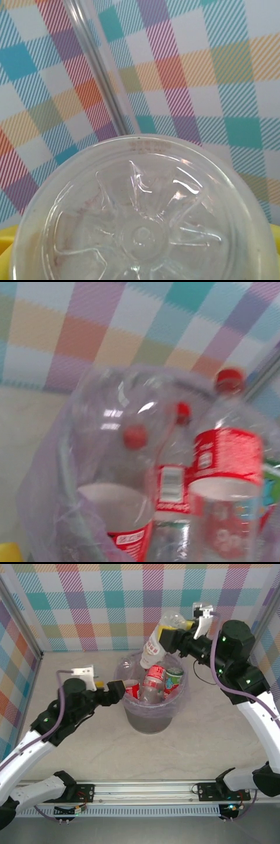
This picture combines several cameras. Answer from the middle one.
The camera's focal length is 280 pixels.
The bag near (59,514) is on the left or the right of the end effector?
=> left
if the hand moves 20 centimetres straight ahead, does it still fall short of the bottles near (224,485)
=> No
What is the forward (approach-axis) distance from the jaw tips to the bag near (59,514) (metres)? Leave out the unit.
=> 0.055
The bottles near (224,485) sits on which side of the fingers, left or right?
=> right
